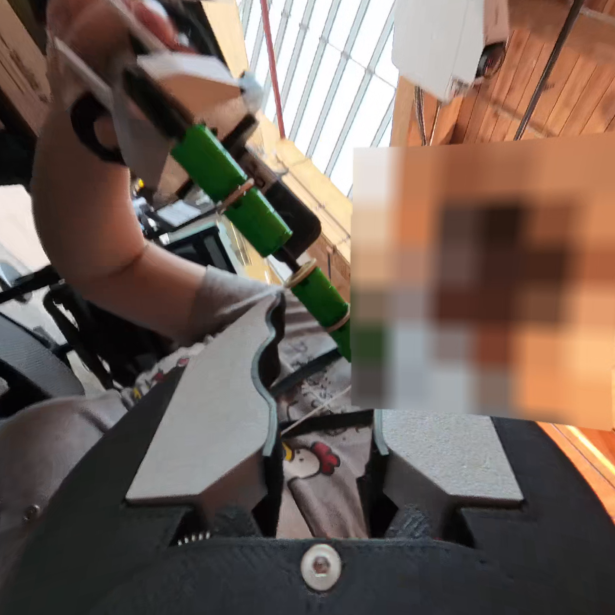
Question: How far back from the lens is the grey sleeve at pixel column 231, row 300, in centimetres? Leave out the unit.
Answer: 41.6

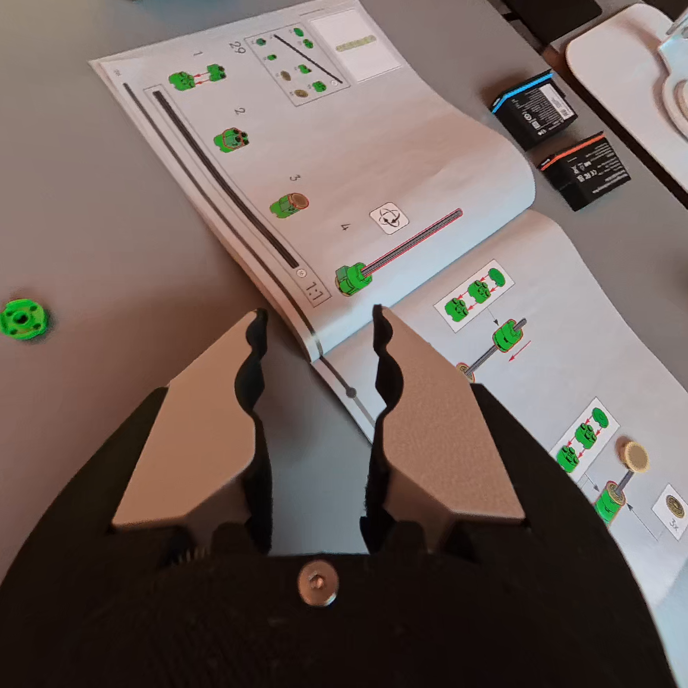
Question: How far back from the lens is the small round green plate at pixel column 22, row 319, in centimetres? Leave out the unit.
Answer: 13.3

